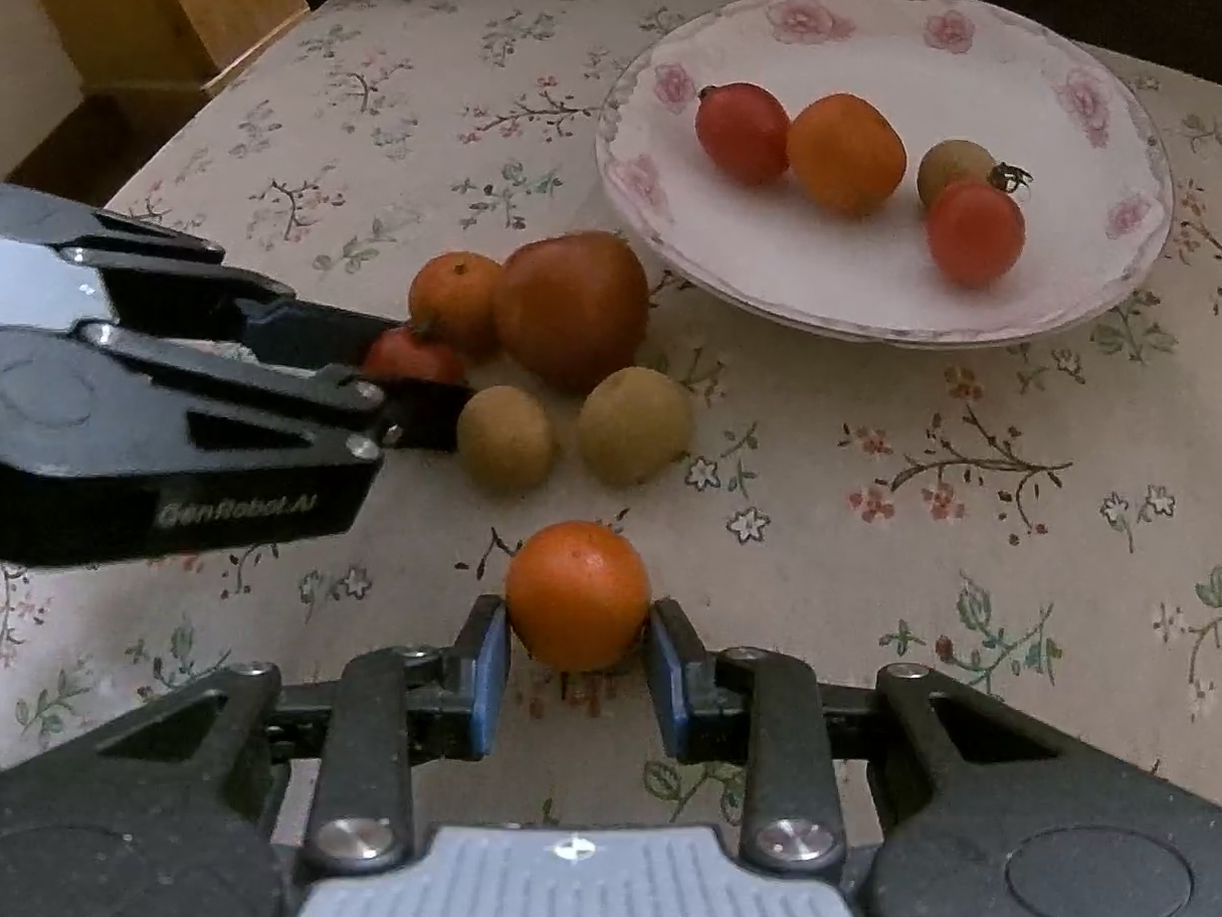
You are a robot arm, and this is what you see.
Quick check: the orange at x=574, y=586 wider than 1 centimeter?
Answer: Yep
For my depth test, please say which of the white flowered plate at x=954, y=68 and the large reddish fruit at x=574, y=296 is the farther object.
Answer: The white flowered plate is the farther one.
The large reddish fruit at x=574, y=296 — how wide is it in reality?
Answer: Just about 4.1 centimeters.
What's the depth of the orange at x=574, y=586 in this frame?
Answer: Looks like 13.7 centimeters.
